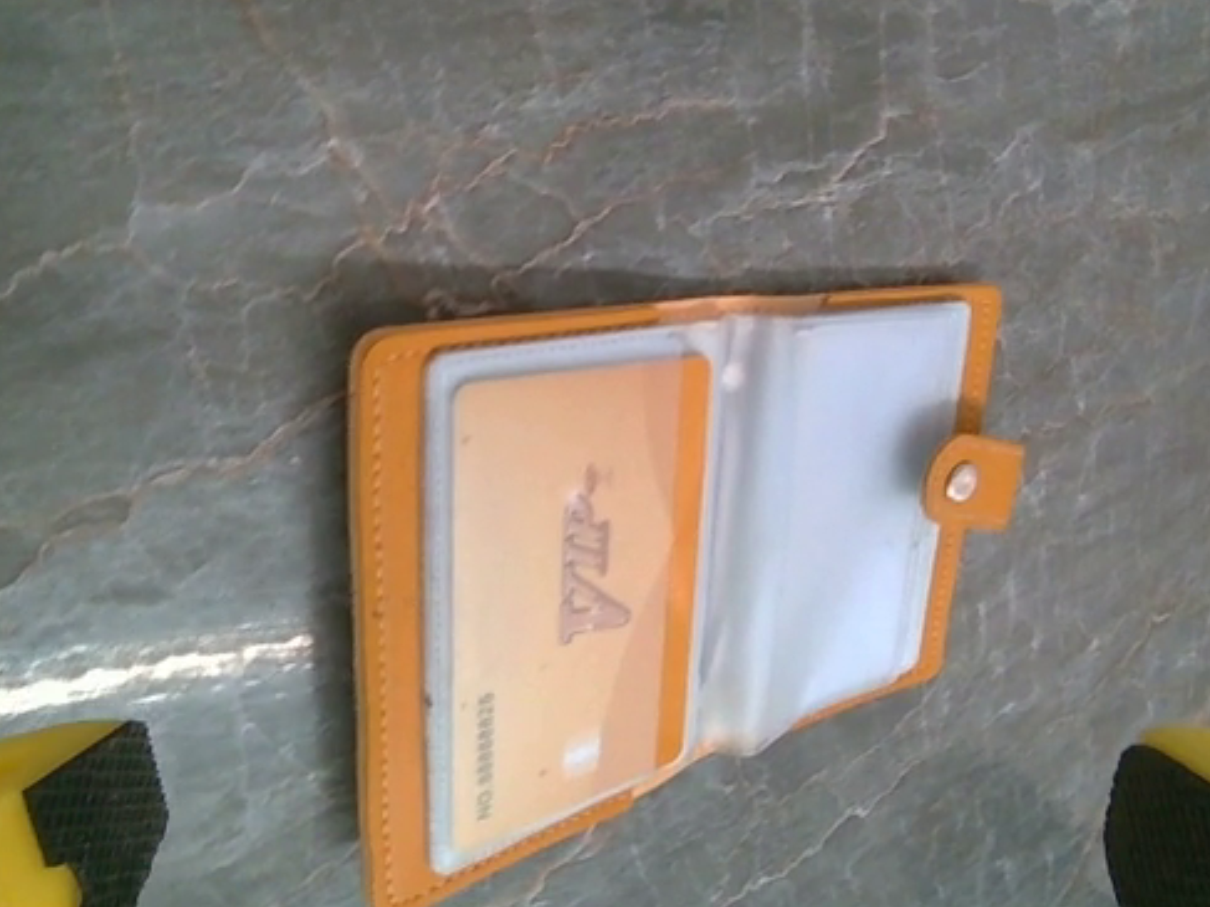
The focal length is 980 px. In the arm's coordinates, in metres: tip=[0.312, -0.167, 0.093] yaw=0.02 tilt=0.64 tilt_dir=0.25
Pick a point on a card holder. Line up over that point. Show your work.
Card holder: at (821, 518)
Where the gripper would land: (366, 527)
Gap right in the picture ≈ 0.098 m
Gap up in the picture ≈ -0.027 m
Picture right, in the arm's axes = (cos(yaw), sin(yaw)) = (cos(0.02), sin(0.02)) = (1.000, 0.020)
Picture up, in the arm's axes = (-sin(yaw), cos(yaw)) = (-0.020, 1.000)
Move = gap right × picture right + gap up × picture up = 0.098 × (1.000, 0.020) + (-0.027) × (-0.020, 1.000) = (0.099, -0.025) m
Target = tip + move = (0.312, -0.167) + (0.099, -0.025) = (0.411, -0.192) m
Length of the move = √(0.099² + (-0.025)²) = 0.102 m
Lined up before moving (within 0.02 m)? 0.102 ≥ 0.02, so no
